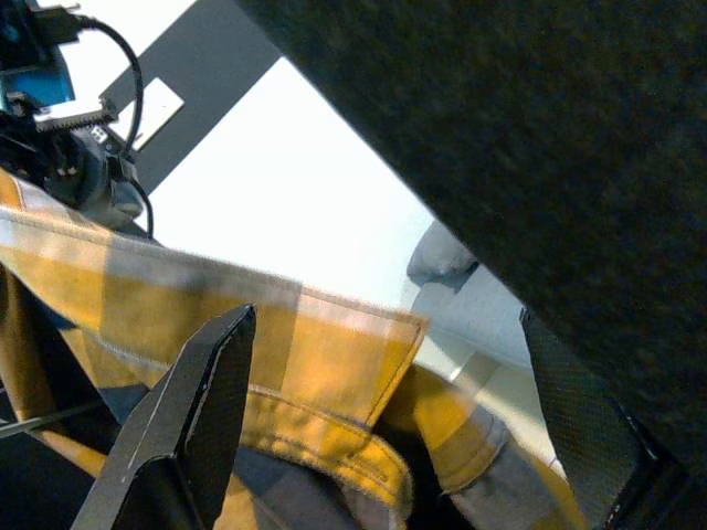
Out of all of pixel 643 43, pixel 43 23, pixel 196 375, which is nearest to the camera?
pixel 643 43

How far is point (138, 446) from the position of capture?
6.8 cm

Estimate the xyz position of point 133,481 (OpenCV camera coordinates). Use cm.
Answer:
(-3.1, 3.2, 6.3)

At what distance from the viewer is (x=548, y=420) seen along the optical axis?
0.093m

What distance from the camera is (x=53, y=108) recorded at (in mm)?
250

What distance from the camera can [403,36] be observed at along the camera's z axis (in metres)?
0.060

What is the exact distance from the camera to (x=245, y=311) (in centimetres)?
10.4

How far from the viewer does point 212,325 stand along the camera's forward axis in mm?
98

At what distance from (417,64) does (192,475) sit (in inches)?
2.78

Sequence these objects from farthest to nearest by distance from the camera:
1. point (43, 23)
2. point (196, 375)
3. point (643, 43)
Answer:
point (43, 23), point (196, 375), point (643, 43)

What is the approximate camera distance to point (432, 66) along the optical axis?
0.061 metres

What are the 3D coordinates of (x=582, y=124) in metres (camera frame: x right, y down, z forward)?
(0.032, -0.018, 0.061)

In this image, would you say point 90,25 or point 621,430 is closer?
point 621,430

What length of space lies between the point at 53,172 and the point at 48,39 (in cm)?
7.8

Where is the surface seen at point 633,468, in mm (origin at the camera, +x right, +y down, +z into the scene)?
(42, 31, 66)

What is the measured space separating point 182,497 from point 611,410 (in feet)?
0.230

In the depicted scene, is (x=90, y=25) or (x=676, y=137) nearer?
(x=676, y=137)

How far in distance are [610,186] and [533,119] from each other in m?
0.013

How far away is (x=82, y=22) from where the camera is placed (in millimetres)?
270

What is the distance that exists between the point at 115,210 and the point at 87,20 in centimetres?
12.5

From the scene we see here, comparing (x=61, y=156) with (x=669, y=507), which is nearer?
(x=669, y=507)

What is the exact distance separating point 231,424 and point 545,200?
0.228 ft

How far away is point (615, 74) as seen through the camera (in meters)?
0.054
